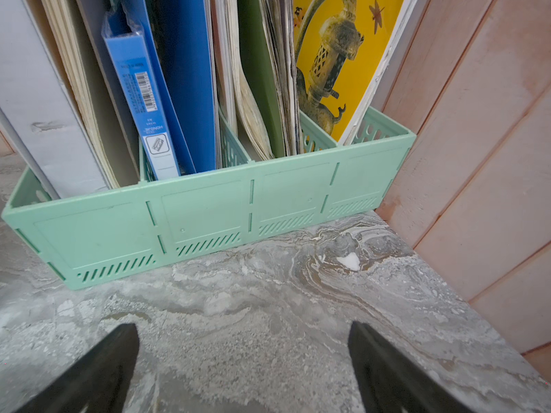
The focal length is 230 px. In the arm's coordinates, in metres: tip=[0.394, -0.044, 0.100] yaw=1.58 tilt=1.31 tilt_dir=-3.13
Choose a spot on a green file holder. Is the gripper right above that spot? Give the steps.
Green file holder: pixel (214, 214)
Spot straight below the gripper: (247, 394)
Gap right in the image: about -0.028 m
Gap up in the image: about 0.104 m
Image right, in the arm's axes = (cos(yaw), sin(yaw)) = (cos(1.58), sin(1.58)) = (-0.009, 1.000)
Image up, in the arm's axes = (-sin(yaw), cos(yaw)) = (-1.000, -0.009)
Move = gap right * image right + gap up * image up = -0.028 * (-0.009, 1.000) + 0.104 * (-1.000, -0.009) = (-0.104, -0.029) m
New position = tip + move = (0.394, -0.044) + (-0.104, -0.029) = (0.290, -0.073) m
Length of the move = sqrt((-0.104)^2 + (-0.029)^2) = 0.108 m
Lined up (within 0.02 m)? 0.108 >= 0.02, so no
